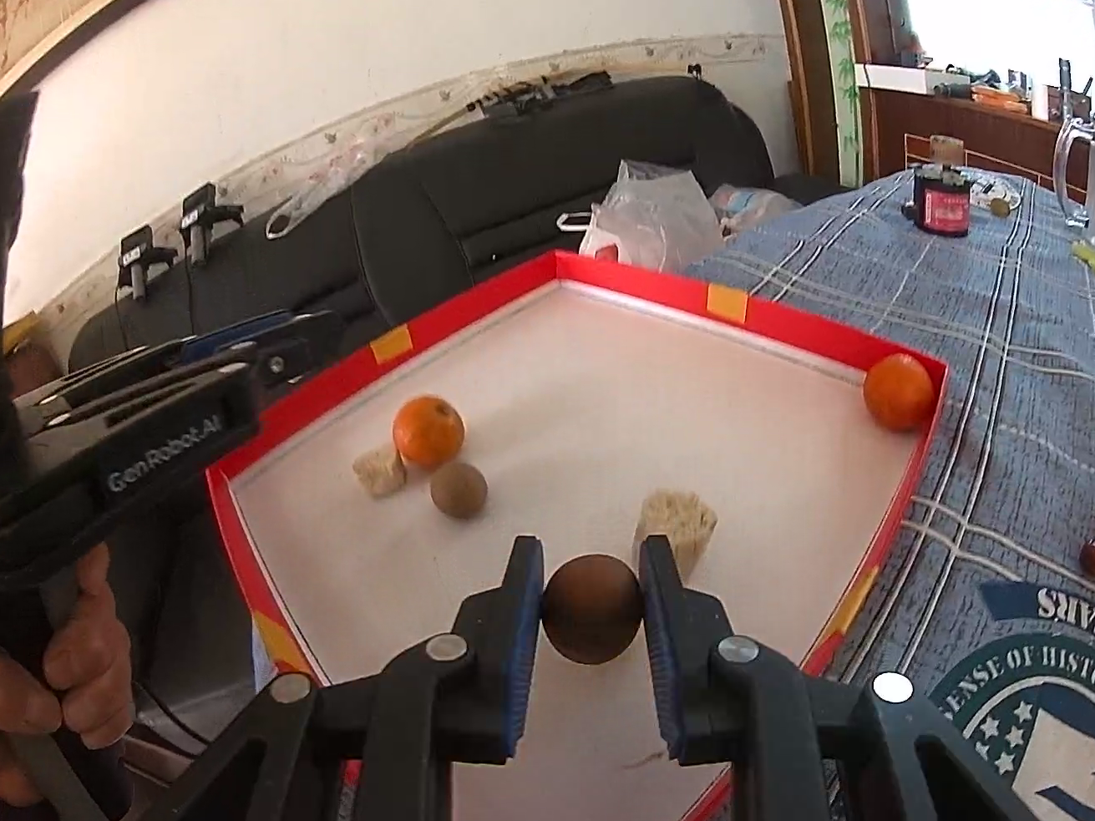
If the fingers spread to 12 millimetres, is the brown round fruit near (456, 485) too wide for them? Yes or no?
Answer:
Yes
For reaching the brown ball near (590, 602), does the tray near (600, 383) go up or down in the picture?
Answer:
Down
Which way does the brown ball need to move relative to the camera to reach the brown round fruit near (456, 485), farther or closer?
Answer:
Farther
Destination is the tray near (600, 383). Moving the brown ball there: closer to the camera or farther from the camera?
Answer:
Farther
